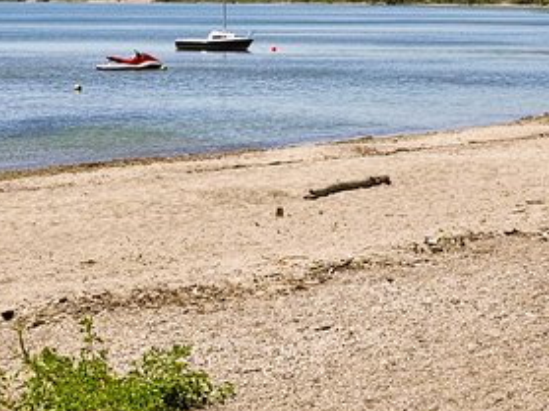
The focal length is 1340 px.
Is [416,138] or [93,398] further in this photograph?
[416,138]

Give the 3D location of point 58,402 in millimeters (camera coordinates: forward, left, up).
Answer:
(9260, 1465, -1334)

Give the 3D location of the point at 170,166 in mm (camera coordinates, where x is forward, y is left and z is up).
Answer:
(27896, 2149, 818)

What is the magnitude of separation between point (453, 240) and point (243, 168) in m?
10.8

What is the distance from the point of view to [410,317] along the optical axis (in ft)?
38.9

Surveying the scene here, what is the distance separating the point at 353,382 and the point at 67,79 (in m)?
57.4

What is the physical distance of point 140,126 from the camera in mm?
40335

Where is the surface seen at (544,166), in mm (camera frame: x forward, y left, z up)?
(24399, -4960, 721)

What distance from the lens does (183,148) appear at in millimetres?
33929

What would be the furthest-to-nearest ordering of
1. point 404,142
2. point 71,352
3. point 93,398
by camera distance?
point 404,142
point 71,352
point 93,398

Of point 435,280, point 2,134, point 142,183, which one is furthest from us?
point 2,134

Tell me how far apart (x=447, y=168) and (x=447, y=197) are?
162 inches

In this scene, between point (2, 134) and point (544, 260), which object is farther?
point (2, 134)

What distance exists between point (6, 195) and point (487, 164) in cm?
876

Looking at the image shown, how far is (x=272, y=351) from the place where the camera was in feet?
35.7

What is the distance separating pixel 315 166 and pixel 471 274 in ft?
40.6

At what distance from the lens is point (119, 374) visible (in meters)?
10.4

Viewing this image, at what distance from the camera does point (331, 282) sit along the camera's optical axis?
1384 centimetres

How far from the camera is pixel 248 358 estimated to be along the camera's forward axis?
10.7 metres

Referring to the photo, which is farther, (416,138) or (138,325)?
(416,138)

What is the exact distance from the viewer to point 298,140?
3527 cm

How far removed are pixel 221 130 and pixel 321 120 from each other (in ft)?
13.4

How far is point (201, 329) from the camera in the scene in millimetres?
11934
